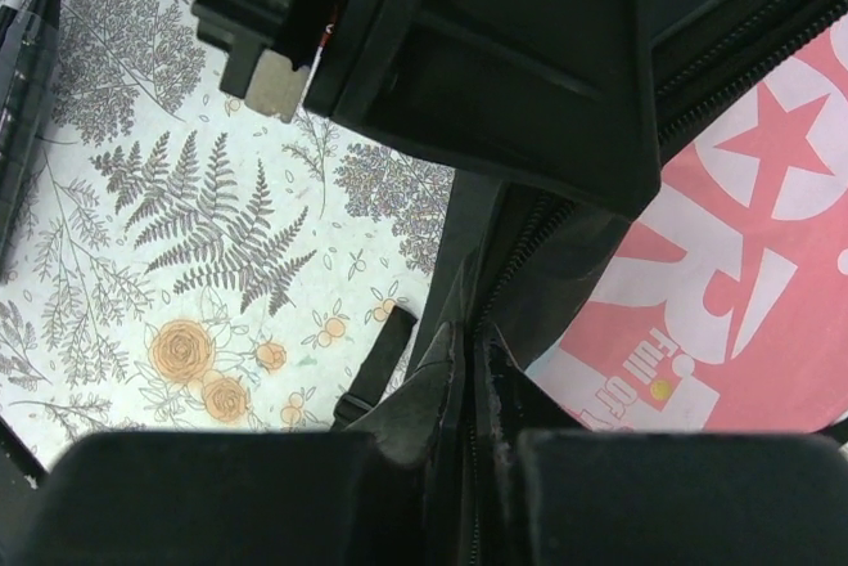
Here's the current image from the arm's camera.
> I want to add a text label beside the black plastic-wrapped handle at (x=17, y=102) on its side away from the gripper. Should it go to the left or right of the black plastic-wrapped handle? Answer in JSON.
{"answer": "left"}
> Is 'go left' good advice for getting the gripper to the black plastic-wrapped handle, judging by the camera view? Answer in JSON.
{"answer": "yes"}
